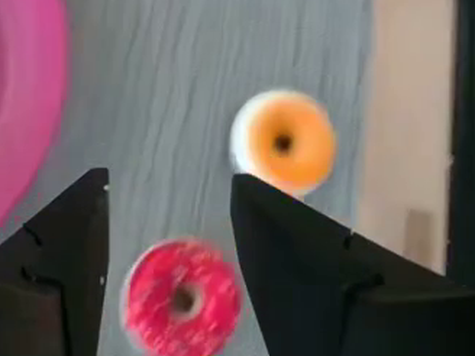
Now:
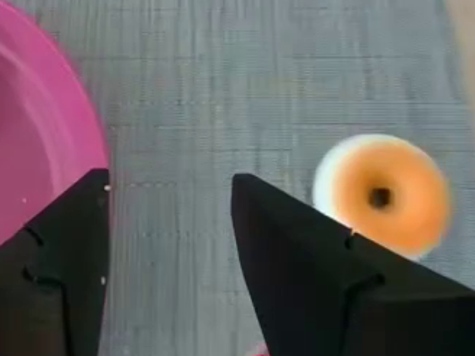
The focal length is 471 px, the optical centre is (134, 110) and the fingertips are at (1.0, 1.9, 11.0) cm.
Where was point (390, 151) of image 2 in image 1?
[298, 106]
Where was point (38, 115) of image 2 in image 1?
[5, 8]
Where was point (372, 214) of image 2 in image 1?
[275, 157]
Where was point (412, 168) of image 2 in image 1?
[311, 122]
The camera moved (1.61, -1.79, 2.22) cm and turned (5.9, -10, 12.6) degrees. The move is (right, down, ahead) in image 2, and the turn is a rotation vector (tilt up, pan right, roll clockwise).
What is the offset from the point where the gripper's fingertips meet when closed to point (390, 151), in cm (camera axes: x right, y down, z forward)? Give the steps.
Match in image 1: (298, 106)
Lens distortion: small
Corrected for the turn = (298, 106) rotated by (-5.9, 10, -12.6) degrees = (397, 108)
Shift in y = 108 - 151 = -43 px
Pixels from centre = 108 - 110 = -2 px
Depth = (focal length * move down - pixels from centre * move ahead) / shift = (471 * (-1.79) - (-2) * 2.22) / (-43) = (-843.09 - (-4.44)) / (-43) = -838.65 / (-43) = 19.5 cm
Right of the camera = (x - centre x) * depth / focal length = (390 - 134) * 19.5 / 471 = 10.6 cm
Down from the camera = (y - centre y) * depth / focal length = (151 - 110) * 19.5 / 471 = 1.7 cm
From the fingertips = (right, down, depth) - fingertips = (10.6, 1.7, 19.5) - (1.0, 1.9, 11.0) = (9.6, -0.2, 8.5) cm
Between the fingers? no
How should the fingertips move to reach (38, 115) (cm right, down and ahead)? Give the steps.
Match in image 1: (5, 8)
Lens distortion: small
Corrected for the turn = (5, 8) rotated by (-5.9, 10, -12.6) degrees = (78, 80)
Shift in x = 78 - 38 = 40 px
Pixels from centre = 78 - 134 = -56 px
Depth = (focal length * move right - pixels from centre * move ahead) / shift = (471 * 1.61 - (-56) * 2.22) / 40 = (758.31 - (-124.32)) / 40 = 882.63 / 40 = 22.1 cm
Right of the camera = (x - centre x) * depth / focal length = (38 - 134) * 22.1 / 471 = -4.5 cm
Down from the camera = (y - centre y) * depth / focal length = (115 - 110) * 22.1 / 471 = 0.2 cm
From the fingertips = (right, down, depth) - fingertips = (-4.5, 0.2, 22.1) - (1.0, 1.9, 11.0) = (-5.5, -1.7, 11.1) cm
Between the fingers? no
